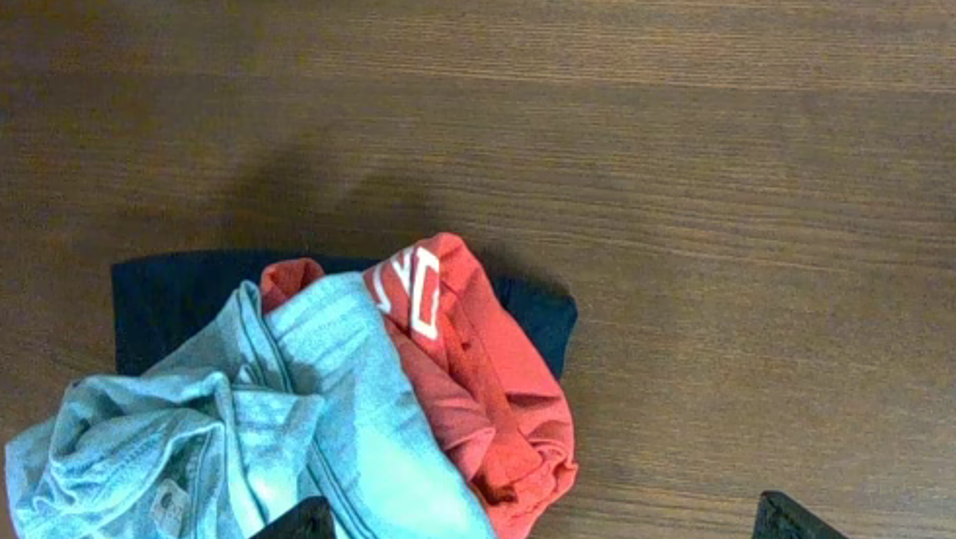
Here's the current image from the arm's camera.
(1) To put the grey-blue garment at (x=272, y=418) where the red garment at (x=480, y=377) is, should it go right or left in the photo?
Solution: Right.
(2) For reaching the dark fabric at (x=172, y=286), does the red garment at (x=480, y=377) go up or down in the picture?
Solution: Up.
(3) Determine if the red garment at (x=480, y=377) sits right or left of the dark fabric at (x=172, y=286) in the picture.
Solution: Right.
